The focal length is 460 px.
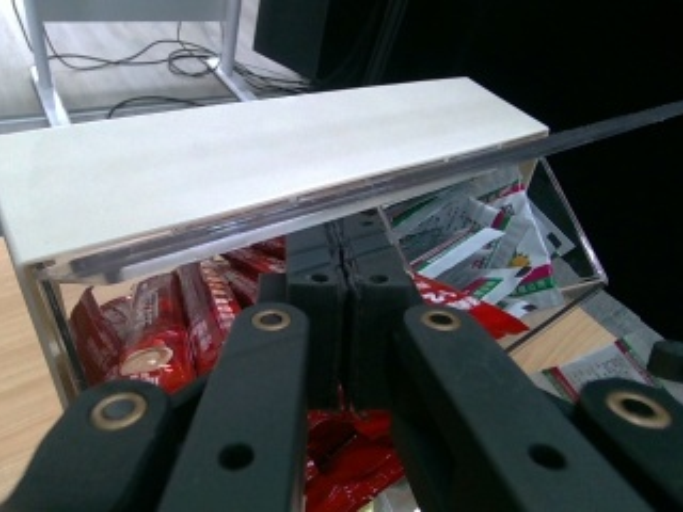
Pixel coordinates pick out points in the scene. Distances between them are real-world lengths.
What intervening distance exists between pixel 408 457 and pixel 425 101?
21.4cm

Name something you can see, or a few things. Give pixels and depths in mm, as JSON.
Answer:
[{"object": "lid", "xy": [252, 161], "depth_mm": 173}, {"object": "red packets", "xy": [156, 321], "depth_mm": 160}]

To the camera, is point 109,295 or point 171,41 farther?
point 171,41

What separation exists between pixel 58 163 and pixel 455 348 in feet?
0.454

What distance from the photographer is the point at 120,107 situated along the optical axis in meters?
1.694

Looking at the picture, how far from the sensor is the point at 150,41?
2.154 meters

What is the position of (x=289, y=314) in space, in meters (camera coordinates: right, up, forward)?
(-0.009, -0.010, 0.079)

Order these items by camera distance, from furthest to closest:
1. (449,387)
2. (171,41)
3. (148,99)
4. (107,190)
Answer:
(171,41)
(148,99)
(107,190)
(449,387)

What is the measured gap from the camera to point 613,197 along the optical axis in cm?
120.5

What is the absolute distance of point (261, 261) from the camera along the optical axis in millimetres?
205

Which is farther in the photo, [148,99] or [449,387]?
[148,99]

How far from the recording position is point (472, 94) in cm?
27.6

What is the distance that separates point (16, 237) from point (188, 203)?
50 mm

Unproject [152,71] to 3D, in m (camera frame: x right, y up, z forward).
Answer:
(-0.838, 0.819, 1.965)

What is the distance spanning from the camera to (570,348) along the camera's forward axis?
1.706 ft

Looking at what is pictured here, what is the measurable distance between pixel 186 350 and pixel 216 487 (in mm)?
106

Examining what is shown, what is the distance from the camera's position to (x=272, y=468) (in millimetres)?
48

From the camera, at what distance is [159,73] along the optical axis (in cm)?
196.1
